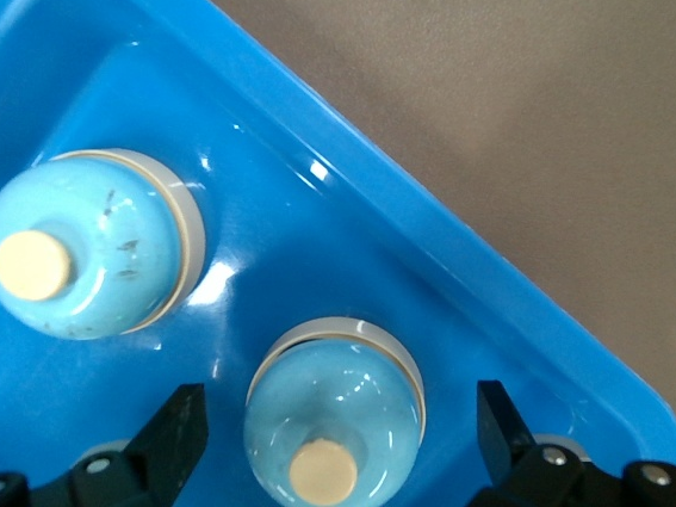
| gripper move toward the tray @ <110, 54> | Left: 7.8 centimeters; up: 11.7 centimeters; forward: 0.7 centimeters. |
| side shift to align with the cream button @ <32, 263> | Left: 8.2 centimeters. |
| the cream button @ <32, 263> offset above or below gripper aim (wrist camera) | Up: 5.3 centimeters. |
